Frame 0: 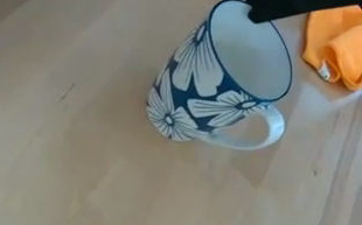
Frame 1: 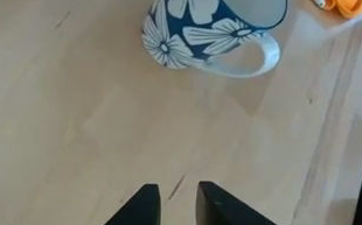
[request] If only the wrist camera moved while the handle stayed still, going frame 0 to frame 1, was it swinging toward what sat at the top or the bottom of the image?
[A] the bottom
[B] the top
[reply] A
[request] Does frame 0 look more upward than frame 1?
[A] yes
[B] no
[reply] A
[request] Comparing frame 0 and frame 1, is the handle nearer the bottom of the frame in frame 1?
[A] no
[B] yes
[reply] A
